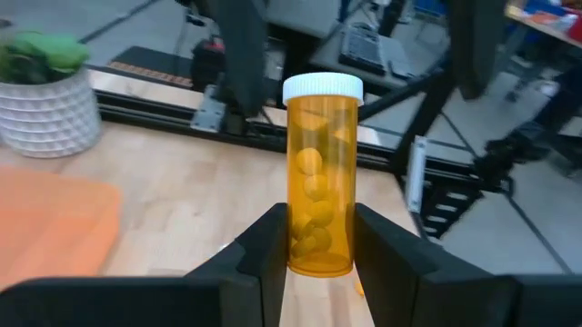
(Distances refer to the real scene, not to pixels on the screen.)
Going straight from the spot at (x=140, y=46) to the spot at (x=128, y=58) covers 302 mm.
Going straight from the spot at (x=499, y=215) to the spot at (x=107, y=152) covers 2417 mm.
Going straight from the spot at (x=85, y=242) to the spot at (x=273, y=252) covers 400 mm.
